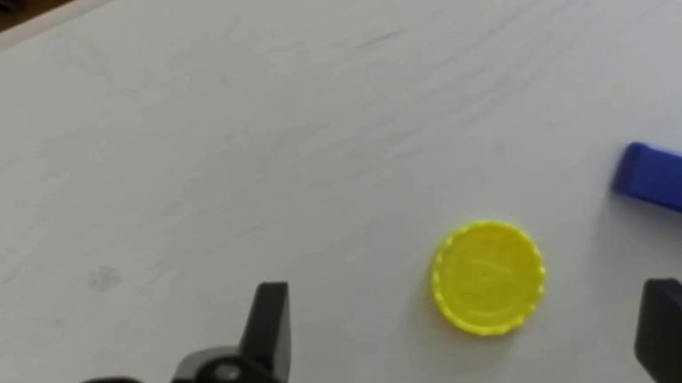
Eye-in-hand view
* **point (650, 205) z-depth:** 185 mm
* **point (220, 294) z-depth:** 176 mm
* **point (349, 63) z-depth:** 179 mm
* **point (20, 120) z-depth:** 173 mm
